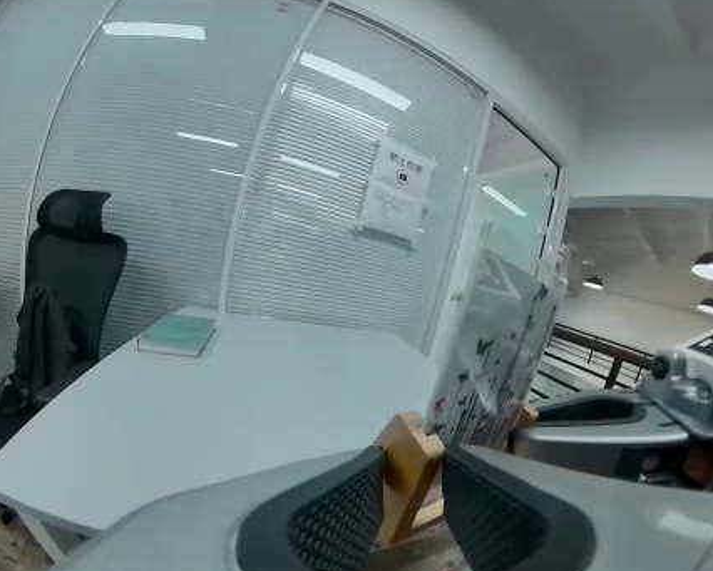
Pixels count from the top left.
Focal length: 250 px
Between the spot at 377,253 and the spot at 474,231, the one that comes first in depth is the spot at 377,253.
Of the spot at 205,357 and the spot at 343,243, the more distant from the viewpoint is the spot at 343,243.
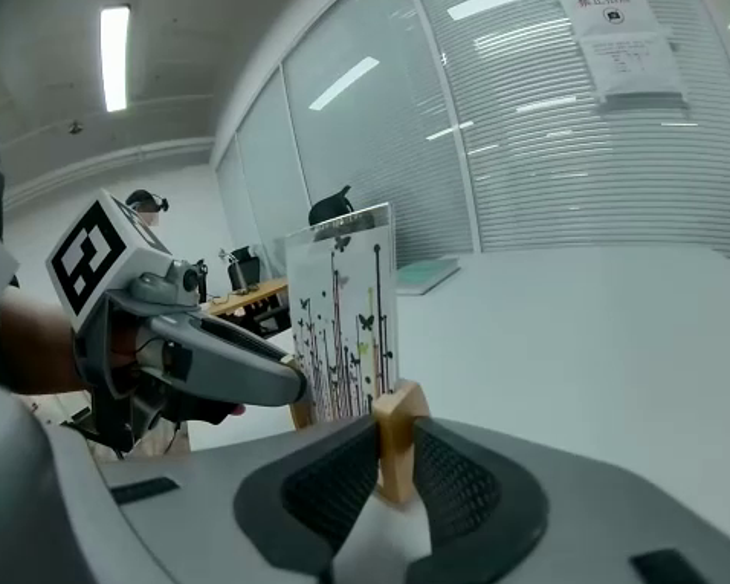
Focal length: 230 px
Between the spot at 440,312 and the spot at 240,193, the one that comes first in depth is the spot at 440,312.
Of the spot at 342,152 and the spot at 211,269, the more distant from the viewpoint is the spot at 211,269.
